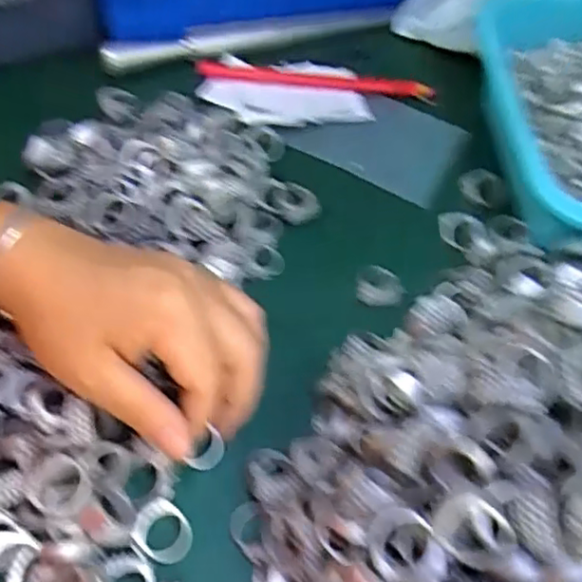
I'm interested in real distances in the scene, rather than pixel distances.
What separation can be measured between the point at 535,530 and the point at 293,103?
1.056 feet

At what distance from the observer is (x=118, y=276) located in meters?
0.267

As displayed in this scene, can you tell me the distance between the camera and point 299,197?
0.398m

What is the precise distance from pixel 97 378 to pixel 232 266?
0.116 metres

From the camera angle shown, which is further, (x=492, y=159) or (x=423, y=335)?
(x=492, y=159)

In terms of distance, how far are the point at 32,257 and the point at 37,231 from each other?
17mm

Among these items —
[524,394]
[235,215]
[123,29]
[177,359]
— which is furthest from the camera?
[123,29]

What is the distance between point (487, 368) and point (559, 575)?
0.253 feet

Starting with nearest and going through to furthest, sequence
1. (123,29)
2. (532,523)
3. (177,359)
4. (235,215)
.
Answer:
(532,523)
(177,359)
(235,215)
(123,29)

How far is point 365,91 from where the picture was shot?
18.21 inches

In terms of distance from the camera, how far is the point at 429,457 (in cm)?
24.1

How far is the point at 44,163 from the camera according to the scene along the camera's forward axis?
39.0 centimetres

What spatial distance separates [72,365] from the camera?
266mm

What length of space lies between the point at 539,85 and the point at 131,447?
11.59 inches

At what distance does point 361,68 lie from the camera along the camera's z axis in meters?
0.493

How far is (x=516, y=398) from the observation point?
0.243 metres

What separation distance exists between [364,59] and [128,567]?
0.383 m

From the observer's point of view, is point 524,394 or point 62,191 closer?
point 524,394

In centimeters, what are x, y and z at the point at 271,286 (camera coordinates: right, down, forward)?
(-1.1, -0.3, 36.5)

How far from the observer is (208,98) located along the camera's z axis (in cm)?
44.4

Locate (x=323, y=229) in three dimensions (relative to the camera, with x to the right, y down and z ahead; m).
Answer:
(0.019, -0.037, 0.393)

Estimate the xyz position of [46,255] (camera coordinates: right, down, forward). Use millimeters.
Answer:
(-104, -15, 274)

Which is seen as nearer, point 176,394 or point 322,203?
point 176,394
